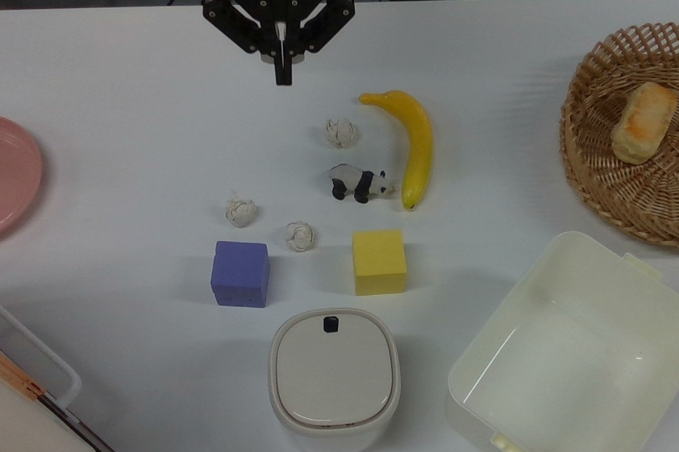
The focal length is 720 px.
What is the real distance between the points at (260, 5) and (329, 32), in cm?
6.7
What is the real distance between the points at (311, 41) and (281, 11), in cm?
4.0
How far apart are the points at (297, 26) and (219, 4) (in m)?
0.066
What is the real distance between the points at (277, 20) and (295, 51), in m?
0.036
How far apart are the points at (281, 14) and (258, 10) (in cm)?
2.2
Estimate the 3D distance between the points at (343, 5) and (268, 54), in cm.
8.2
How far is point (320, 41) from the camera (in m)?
0.628
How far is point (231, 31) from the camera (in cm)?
61.2
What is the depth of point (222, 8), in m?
0.599
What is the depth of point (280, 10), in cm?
59.7
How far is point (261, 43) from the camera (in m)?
0.631
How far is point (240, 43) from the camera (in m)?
0.624
